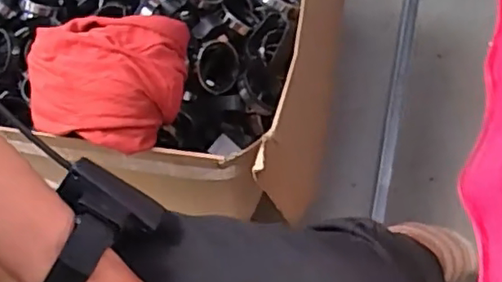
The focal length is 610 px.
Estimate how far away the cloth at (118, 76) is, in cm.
71.8
